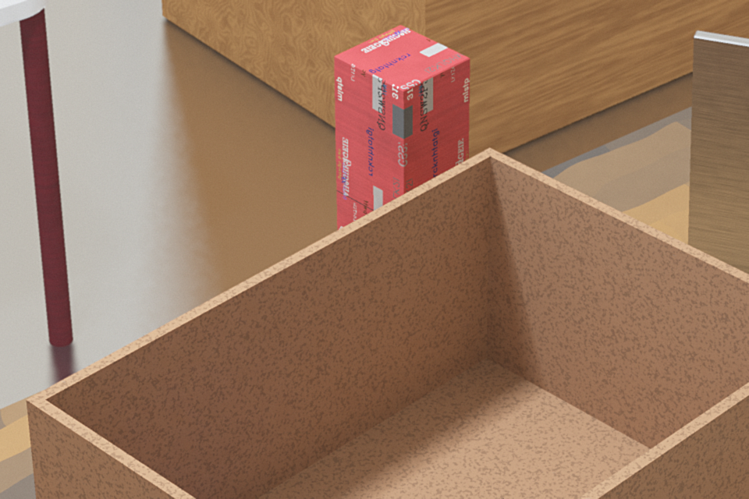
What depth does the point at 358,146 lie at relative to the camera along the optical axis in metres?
1.831

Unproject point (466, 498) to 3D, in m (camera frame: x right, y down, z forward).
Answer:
(0.061, 0.164, 1.714)

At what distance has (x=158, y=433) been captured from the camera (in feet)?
5.301

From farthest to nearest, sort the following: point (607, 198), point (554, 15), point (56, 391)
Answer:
point (554, 15)
point (607, 198)
point (56, 391)

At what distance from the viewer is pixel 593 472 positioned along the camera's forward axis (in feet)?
5.693

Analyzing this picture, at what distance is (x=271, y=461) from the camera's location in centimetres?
171.1

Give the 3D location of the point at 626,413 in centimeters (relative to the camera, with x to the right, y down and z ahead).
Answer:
(17.0, 11.1, 176.0)

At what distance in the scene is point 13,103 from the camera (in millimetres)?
3461

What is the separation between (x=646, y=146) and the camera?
2.094m

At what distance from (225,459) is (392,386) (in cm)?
15.4

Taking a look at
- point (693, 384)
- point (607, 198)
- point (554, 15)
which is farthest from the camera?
point (554, 15)

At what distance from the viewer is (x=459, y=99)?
1.817 meters

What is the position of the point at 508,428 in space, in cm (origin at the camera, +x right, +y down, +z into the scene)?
(9.1, 12.2, 177.7)

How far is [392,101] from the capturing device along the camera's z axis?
1.784 metres

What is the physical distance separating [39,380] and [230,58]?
756mm

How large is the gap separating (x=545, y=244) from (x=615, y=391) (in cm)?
11.0

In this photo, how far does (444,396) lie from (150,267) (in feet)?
4.467

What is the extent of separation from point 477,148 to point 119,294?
1.700ft

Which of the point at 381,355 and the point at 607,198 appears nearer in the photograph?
the point at 381,355

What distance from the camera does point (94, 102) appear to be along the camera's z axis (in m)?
3.461

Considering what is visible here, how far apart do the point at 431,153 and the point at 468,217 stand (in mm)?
75

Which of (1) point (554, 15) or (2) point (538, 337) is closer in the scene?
(2) point (538, 337)

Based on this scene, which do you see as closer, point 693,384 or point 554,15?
point 693,384
